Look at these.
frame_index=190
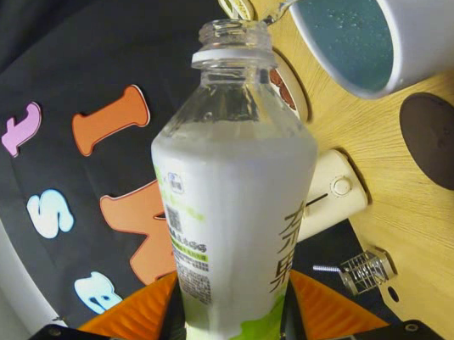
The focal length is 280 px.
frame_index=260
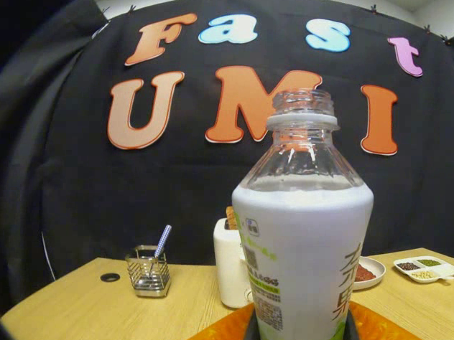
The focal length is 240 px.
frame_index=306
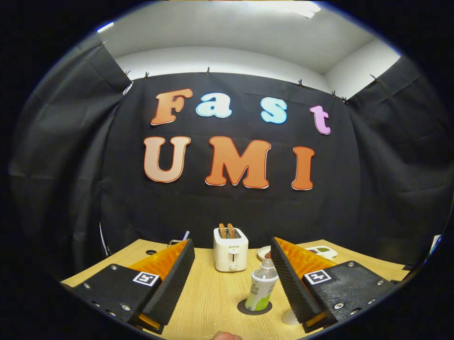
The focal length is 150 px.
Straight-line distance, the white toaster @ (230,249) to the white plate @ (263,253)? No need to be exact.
23 centimetres
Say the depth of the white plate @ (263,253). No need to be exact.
57 centimetres
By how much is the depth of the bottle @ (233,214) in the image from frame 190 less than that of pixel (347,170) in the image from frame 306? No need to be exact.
82 centimetres
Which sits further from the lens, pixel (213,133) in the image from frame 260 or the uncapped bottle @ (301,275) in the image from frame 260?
pixel (213,133) in the image from frame 260
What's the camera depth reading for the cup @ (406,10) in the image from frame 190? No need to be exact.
7 centimetres
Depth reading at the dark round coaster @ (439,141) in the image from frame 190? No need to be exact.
20 centimetres
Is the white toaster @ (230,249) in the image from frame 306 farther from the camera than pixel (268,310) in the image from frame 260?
yep
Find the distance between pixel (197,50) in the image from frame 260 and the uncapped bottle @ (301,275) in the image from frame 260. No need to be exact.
86 centimetres
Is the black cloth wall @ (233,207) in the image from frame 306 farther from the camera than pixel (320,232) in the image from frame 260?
yep
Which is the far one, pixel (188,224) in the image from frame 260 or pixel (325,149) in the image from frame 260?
pixel (188,224) in the image from frame 260
